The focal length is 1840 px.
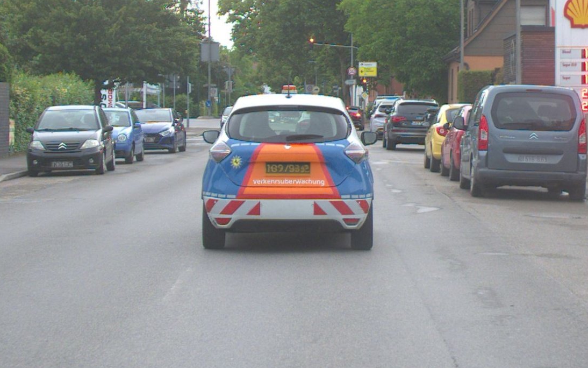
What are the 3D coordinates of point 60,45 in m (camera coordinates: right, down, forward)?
(-8.97, -5.28, 70.79)

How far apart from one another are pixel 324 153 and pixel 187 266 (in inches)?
69.6

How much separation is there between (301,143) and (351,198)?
0.72 m

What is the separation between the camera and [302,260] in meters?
17.4

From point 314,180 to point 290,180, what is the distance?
0.23m

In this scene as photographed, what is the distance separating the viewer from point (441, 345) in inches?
452

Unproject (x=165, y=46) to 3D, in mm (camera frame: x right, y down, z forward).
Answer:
(-5026, -5381, 72192)

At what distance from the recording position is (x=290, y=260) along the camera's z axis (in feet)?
57.1

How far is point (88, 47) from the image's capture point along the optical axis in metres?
69.9

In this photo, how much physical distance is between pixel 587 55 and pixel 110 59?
21.1 meters

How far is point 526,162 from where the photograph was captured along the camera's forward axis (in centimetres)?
2808

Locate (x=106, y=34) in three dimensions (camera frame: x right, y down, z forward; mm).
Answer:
(-7166, -5697, 70431)

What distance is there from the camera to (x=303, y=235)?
17522mm

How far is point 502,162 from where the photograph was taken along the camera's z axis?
28.1 m

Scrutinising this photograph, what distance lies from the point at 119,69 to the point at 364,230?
176ft

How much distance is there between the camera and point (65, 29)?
233ft

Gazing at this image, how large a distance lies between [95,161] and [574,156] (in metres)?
13.9

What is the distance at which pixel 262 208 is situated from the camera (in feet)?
57.0
